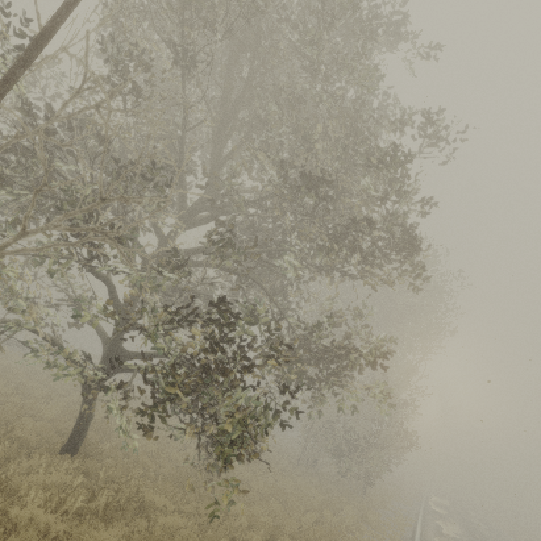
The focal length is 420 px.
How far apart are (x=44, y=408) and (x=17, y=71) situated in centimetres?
1200

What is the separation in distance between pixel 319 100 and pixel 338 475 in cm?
2271

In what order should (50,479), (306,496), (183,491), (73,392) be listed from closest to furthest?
(50,479), (183,491), (306,496), (73,392)

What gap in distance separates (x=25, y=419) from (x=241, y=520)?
7163mm

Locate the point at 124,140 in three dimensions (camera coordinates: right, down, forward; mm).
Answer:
(-2589, -2275, 8211)

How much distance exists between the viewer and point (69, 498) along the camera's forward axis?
787cm

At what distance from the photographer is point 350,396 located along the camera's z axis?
10.4m

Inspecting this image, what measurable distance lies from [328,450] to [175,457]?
36.5 ft

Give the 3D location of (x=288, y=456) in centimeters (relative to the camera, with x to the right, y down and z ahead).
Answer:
(128, 1246, 2671)

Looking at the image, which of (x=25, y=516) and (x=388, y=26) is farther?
(x=388, y=26)

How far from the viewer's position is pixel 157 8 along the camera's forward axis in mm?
11231

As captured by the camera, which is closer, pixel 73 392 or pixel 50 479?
pixel 50 479

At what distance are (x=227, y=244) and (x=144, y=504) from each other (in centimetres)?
651

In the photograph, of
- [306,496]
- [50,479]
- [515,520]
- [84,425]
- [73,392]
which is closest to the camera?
[50,479]

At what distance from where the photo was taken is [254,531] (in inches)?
405

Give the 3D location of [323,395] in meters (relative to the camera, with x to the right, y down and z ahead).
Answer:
(1.62, 3.82, 12.25)

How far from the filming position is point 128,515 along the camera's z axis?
872cm

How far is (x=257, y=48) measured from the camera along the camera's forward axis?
12.5m

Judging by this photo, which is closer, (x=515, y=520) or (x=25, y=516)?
(x=25, y=516)

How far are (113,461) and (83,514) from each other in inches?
169

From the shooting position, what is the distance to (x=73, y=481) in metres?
9.66

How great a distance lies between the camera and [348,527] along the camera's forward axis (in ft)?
47.6

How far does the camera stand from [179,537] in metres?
8.60
